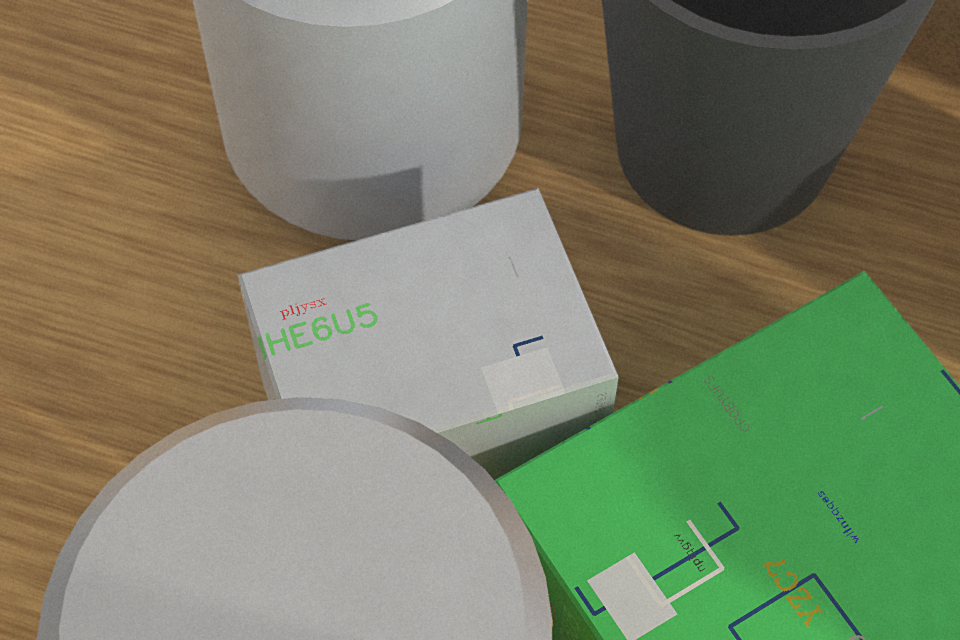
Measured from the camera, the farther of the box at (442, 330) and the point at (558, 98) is the point at (558, 98).
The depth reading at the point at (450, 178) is 38.9 centimetres.
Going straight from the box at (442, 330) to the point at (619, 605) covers 6.3 centimetres.
